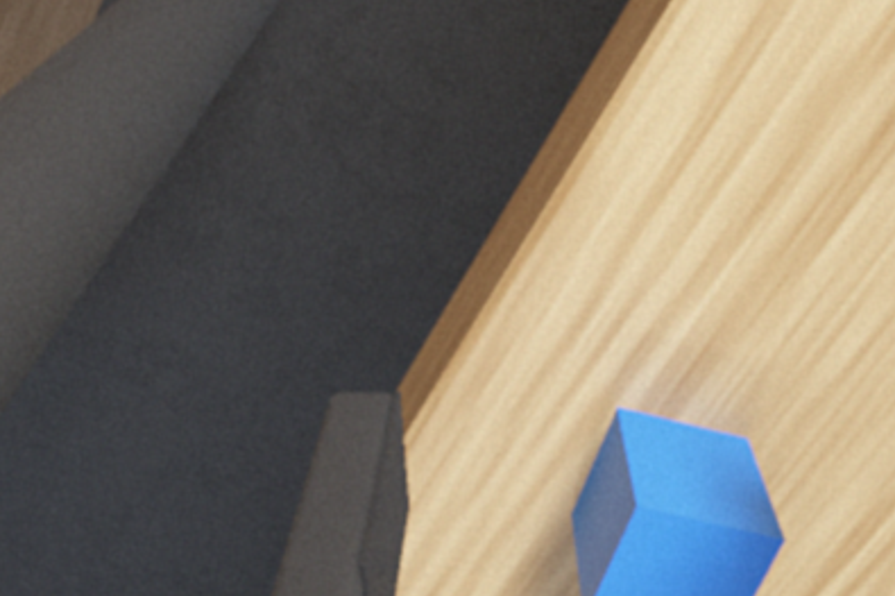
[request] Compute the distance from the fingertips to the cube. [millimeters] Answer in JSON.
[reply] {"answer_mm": 38}
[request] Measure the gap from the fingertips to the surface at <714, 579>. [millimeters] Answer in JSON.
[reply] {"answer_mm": 51}
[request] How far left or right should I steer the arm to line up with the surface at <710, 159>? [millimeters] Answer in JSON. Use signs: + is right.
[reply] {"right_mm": 14}
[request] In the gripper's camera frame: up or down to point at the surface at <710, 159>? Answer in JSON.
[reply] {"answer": "up"}
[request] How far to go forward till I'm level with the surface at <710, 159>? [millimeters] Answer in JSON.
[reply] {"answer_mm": 47}
